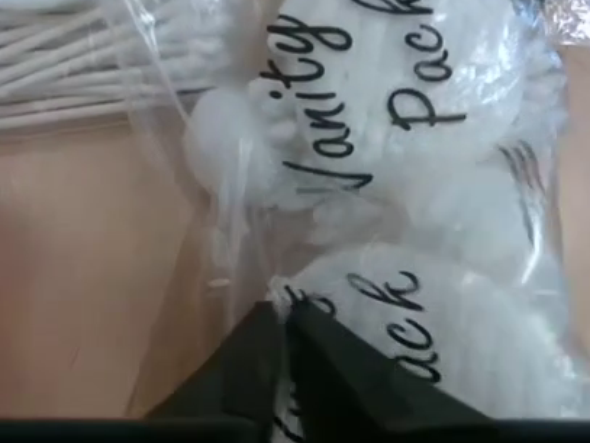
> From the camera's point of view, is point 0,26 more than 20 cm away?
no
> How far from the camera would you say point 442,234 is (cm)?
about 10.7 cm
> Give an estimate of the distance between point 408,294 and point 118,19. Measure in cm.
about 8.5 cm
